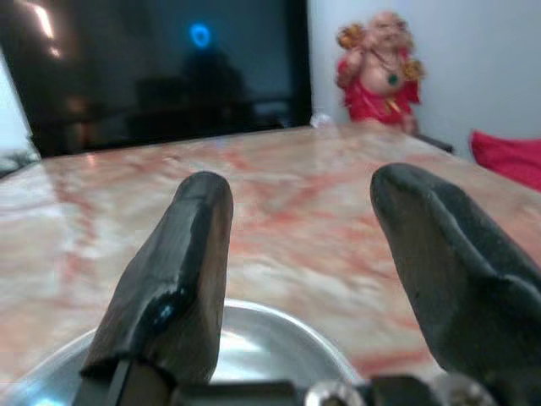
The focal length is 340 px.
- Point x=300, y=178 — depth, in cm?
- 53.3 centimetres
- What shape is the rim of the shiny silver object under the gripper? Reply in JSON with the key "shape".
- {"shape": "round"}
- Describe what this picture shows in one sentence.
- Two dark gripper fingers reach over a shiny metal dish on a pink and cream marbled table, with a dark screen and a laughing Buddha-like figurine in red in the background.
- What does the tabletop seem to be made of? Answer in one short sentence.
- It seems to be made of marble or a marble-patterned stone.
